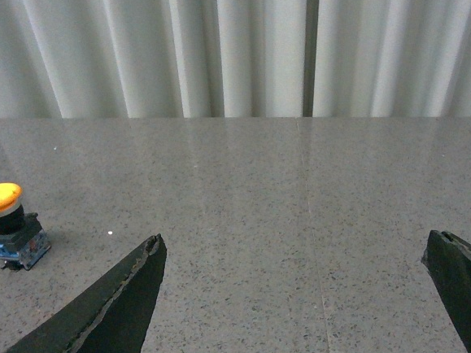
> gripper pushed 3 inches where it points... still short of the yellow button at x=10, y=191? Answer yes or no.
yes
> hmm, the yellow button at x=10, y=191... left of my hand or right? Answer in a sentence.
I'm going with left.
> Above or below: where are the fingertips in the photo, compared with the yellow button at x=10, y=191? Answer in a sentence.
In the photo, the fingertips are below the yellow button at x=10, y=191.
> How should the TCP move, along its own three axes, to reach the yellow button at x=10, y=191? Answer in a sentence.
You'd move 9.2 inches to the left, 3.6 inches down and 6.5 inches forward.
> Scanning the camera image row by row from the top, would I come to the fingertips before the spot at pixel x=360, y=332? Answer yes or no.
Yes.
